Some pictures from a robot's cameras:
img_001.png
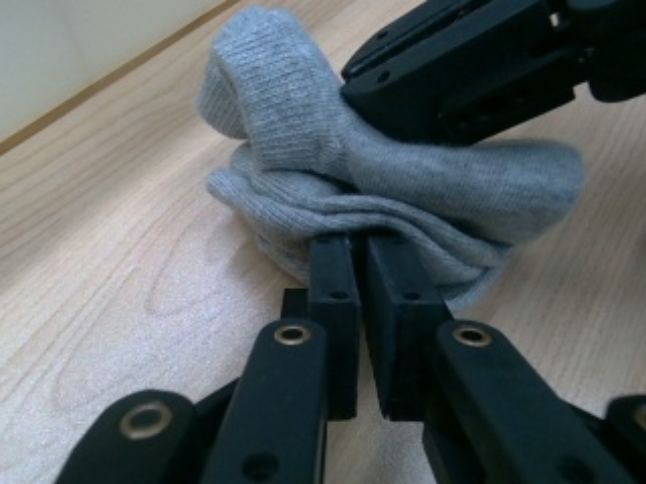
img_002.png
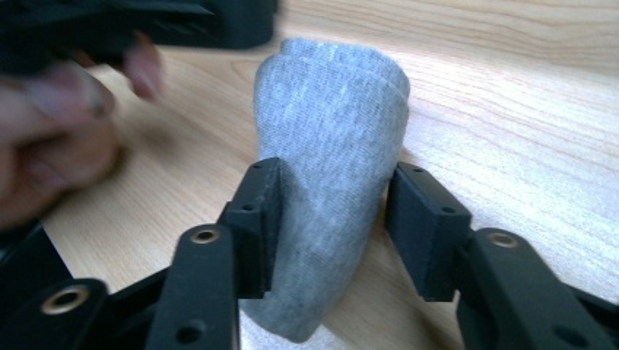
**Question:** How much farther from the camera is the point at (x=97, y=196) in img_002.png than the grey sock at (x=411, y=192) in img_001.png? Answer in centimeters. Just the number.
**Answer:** 9.0

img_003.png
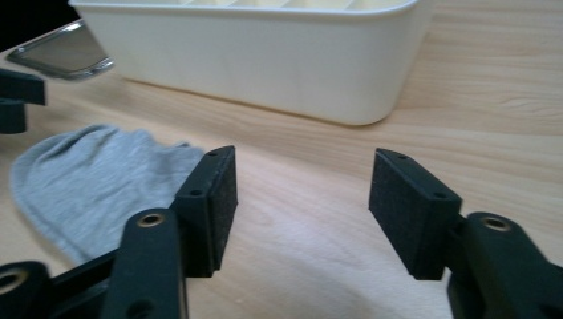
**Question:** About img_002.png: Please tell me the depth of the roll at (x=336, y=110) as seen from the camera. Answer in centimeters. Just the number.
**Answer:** 8.8

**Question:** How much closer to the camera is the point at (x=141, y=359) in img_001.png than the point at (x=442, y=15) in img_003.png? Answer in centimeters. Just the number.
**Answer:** 20.0

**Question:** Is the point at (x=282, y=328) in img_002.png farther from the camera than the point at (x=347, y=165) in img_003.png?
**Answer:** No

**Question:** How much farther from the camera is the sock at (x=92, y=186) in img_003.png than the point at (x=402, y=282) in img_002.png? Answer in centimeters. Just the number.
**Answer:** 7.6

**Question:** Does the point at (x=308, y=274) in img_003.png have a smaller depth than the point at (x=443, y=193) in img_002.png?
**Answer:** No

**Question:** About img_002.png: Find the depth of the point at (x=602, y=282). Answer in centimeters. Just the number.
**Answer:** 8.4

